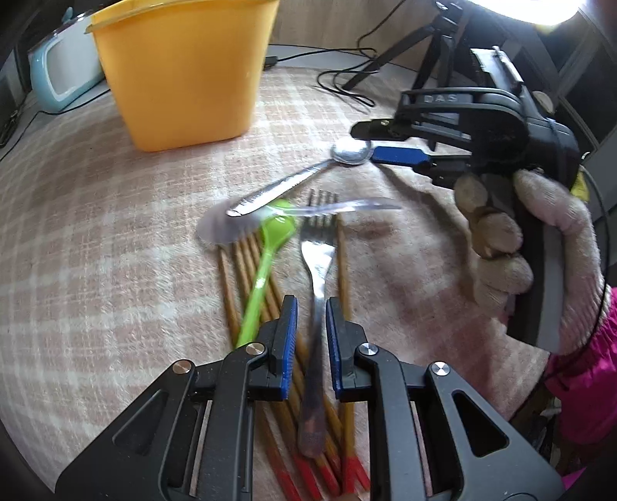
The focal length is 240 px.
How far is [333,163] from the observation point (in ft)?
0.676

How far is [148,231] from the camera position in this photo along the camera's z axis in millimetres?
141

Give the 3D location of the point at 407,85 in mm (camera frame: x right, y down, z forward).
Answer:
(189, -307, 357)

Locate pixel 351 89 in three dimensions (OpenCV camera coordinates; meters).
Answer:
(0.060, -0.221, 0.285)

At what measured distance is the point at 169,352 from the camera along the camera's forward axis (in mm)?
115

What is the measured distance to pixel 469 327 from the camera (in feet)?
0.548

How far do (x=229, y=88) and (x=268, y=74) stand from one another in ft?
0.535

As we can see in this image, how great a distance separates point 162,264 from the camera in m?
0.135

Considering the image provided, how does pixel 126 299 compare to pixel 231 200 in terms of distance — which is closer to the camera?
pixel 126 299

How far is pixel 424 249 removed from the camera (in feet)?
0.622

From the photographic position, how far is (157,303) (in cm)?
12.5

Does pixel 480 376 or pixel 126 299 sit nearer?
pixel 126 299

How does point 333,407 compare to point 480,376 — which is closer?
point 333,407

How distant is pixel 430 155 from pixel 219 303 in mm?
210

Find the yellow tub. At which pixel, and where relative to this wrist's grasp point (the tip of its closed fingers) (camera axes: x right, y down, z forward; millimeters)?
(185, 69), offset (-81, -149, -22)

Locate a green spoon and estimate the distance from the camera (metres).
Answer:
(266, 266), 0.149 metres

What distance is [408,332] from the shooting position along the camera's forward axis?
6.10 inches

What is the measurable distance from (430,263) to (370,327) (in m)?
0.082

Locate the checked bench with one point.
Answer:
(96,231)

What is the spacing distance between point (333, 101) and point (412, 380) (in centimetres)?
29.3
